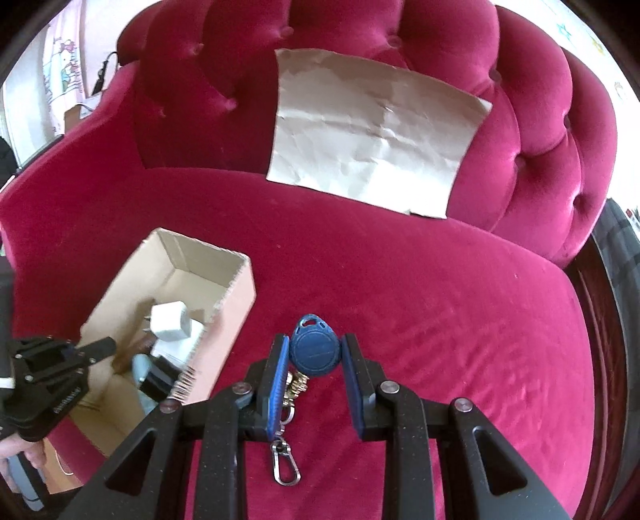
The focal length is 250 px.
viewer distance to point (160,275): 24.5 centimetres.
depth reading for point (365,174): 36.7 centimetres.
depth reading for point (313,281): 27.9 centimetres.
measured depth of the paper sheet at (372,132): 32.4 centimetres.
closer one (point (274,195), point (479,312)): Point (479,312).
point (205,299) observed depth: 25.0 centimetres.
